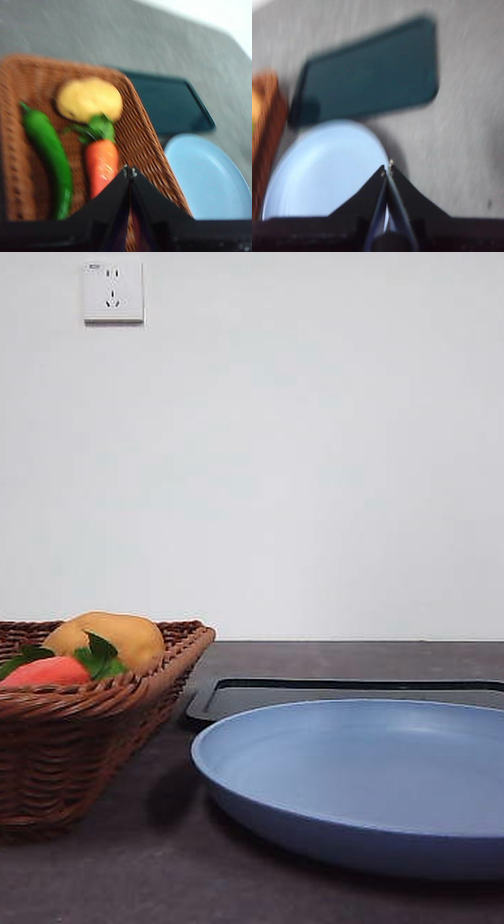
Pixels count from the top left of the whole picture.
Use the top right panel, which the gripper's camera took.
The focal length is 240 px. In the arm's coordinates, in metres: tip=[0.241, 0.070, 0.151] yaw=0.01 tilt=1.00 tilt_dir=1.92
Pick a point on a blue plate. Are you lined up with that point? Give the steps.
Blue plate: pixel (328, 167)
Going straight down, the gripper lands at: (454, 223)
Gap right in the picture ≈ -0.168 m
Gap up in the picture ≈ 0.086 m
Picture right, in the arm's axes = (cos(yaw), sin(yaw)) = (cos(0.01), sin(0.01)) = (1.000, 0.010)
Picture up, in the arm's axes = (-sin(yaw), cos(yaw)) = (-0.010, 1.000)
Move = gap right * picture right + gap up * picture up = -0.168 * (1.000, 0.010) + 0.086 * (-0.010, 1.000) = (-0.169, 0.084) m
New position = tip + move = (0.241, 0.070) + (-0.169, 0.084) = (0.072, 0.154) m
Length of the move = sqrt((-0.169)^2 + 0.084^2) = 0.189 m
Lined up (within 0.02 m)? 0.189 >= 0.02, so no
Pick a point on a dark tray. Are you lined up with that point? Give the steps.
Dark tray: pixel (373, 78)
Going straight down, the gripper lands at: (454, 223)
Gap right in the picture ≈ -0.088 m
Gap up in the picture ≈ 0.210 m
Picture right, in the arm's axes = (cos(yaw), sin(yaw)) = (cos(0.01), sin(0.01)) = (1.000, 0.010)
Picture up, in the arm's axes = (-sin(yaw), cos(yaw)) = (-0.010, 1.000)
Move = gap right * picture right + gap up * picture up = -0.088 * (1.000, 0.010) + 0.210 * (-0.010, 1.000) = (-0.090, 0.209) m
New position = tip + move = (0.241, 0.070) + (-0.090, 0.209) = (0.151, 0.279) m
Length of the move = sqrt((-0.090)^2 + 0.209^2) = 0.228 m
Lined up (within 0.02 m)? 0.228 >= 0.02, so no
